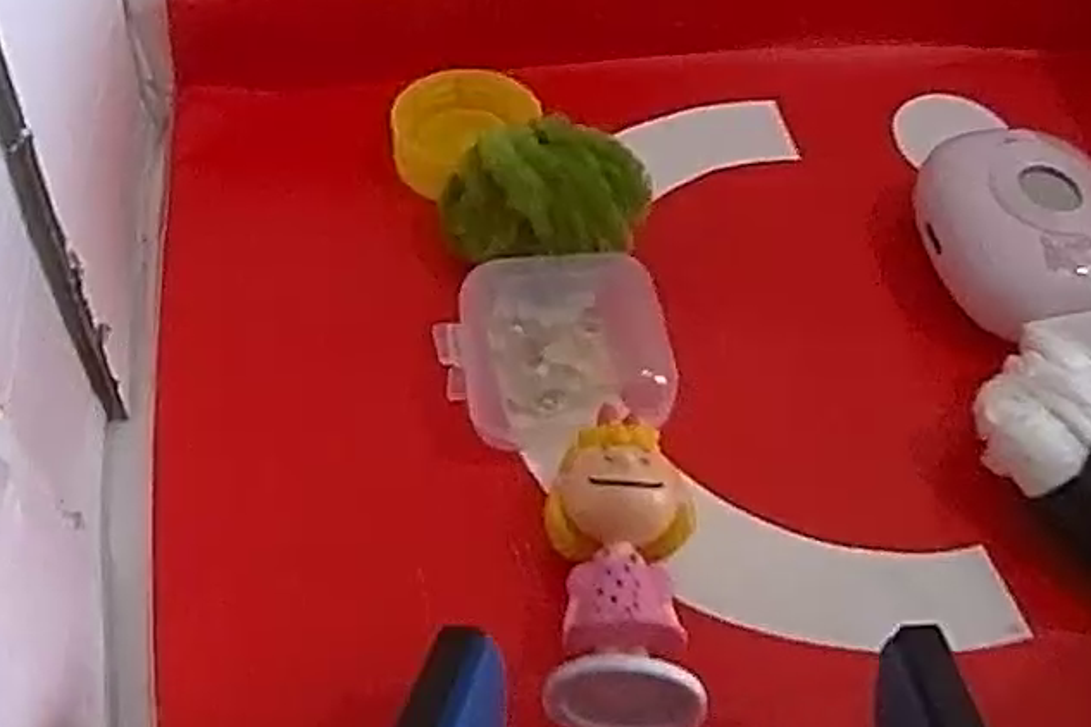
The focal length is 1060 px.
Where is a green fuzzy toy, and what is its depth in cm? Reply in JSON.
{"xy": [536, 190], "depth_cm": 17.9}
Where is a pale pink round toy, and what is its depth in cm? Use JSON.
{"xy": [1026, 228], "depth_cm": 19.6}
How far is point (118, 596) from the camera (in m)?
0.145
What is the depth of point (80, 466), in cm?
14.6
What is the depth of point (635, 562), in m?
0.149
